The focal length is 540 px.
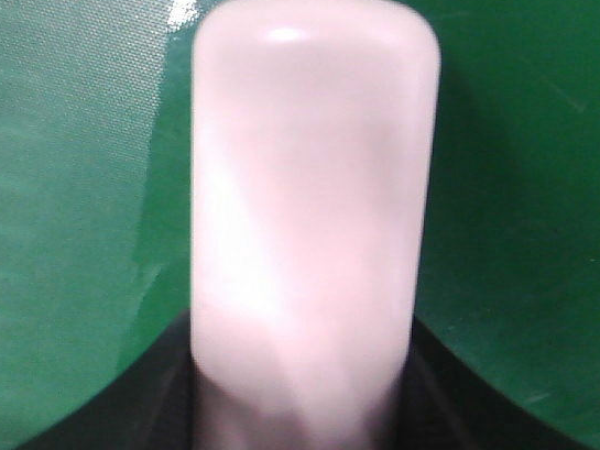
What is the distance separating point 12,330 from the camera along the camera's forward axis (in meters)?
0.23

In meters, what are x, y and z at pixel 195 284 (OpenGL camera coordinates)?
(-0.019, -0.011, -0.100)

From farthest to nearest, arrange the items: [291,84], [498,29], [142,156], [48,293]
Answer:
[48,293], [142,156], [498,29], [291,84]

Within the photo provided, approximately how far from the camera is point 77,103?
189mm

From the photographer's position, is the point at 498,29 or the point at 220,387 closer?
the point at 220,387

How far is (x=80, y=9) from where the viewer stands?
0.18 metres

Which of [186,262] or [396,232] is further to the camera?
[186,262]

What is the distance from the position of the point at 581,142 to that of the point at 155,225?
15.3cm

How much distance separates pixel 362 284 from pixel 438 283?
126mm

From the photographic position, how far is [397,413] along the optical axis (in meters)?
0.11

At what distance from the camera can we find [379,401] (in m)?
0.10

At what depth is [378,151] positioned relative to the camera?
8.6 centimetres

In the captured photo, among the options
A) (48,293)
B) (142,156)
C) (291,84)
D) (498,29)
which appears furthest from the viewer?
(48,293)

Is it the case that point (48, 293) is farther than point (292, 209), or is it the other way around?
point (48, 293)

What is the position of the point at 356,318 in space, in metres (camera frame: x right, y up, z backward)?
(0.009, -0.016, -0.093)

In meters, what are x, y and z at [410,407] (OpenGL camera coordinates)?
(0.021, -0.035, -0.105)

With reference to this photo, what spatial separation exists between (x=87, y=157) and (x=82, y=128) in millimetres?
11

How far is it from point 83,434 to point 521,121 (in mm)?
164

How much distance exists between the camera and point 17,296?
0.22m

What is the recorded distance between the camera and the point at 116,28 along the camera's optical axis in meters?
0.18

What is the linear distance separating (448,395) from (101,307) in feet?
0.55

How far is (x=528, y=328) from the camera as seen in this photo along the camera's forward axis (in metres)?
0.21

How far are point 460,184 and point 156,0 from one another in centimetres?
12.0
